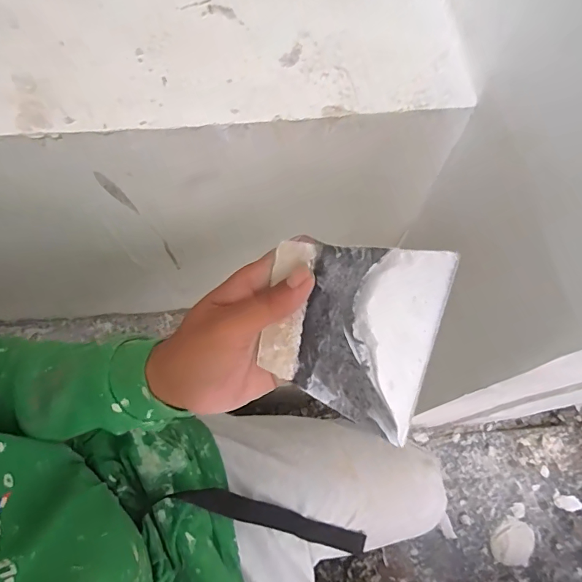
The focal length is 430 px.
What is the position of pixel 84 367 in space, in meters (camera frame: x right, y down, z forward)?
(-0.156, 0.057, 0.320)

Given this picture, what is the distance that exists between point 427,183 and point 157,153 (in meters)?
0.235

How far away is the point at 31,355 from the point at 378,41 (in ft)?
1.212

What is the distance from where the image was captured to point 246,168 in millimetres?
360

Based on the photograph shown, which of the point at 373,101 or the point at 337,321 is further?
the point at 373,101

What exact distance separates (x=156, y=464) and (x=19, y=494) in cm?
18.0

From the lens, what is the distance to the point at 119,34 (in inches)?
13.17

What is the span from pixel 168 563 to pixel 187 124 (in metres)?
0.430

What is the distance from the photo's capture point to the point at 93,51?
0.333 meters

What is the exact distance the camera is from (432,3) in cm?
36.0

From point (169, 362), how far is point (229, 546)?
0.319 metres

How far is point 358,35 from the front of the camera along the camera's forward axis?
0.346 m

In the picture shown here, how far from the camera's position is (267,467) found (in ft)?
1.617

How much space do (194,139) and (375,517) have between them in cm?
45.8

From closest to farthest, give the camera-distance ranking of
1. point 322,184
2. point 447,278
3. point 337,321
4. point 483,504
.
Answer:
1. point 447,278
2. point 337,321
3. point 322,184
4. point 483,504

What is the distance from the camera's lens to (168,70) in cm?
32.8

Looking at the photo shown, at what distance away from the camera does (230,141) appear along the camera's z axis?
1.088ft

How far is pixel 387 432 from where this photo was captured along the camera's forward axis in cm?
24.1

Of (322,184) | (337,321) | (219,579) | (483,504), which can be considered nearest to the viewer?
(337,321)

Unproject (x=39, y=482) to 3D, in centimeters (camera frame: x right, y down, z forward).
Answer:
(-19.5, 14.9, 32.9)

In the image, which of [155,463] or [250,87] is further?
[155,463]

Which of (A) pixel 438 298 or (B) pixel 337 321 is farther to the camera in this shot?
(B) pixel 337 321

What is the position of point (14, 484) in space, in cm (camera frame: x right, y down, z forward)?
(-19.2, 13.5, 29.5)
